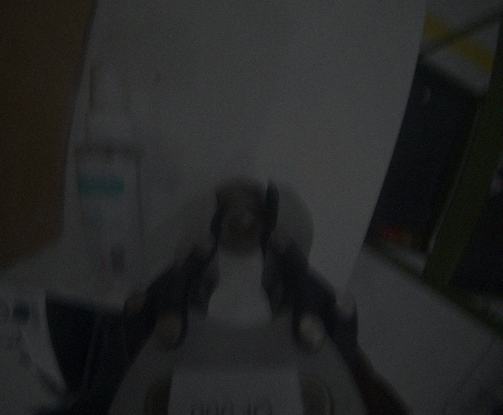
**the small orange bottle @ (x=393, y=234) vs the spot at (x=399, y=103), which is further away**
Farther: the small orange bottle @ (x=393, y=234)

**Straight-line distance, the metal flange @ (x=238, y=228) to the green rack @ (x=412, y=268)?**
Roughly 21in in a straight line.

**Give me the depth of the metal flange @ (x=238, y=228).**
Its depth is about 5in.

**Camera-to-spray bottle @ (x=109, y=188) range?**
It's about 4in away.

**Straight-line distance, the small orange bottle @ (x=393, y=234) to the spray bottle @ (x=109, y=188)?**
Best guess: 34in.

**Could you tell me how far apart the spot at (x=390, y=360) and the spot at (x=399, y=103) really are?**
Approximately 62in.

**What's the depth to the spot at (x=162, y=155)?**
6in or so.

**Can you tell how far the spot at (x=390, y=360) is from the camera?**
Roughly 42in.

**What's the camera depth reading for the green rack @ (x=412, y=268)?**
About 17in.

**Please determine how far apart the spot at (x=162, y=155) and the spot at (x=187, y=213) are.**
approx 2in

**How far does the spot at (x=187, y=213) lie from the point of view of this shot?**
Close to 6in.

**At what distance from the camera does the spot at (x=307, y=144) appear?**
6in, roughly.

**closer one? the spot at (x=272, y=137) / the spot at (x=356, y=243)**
It's the spot at (x=272, y=137).

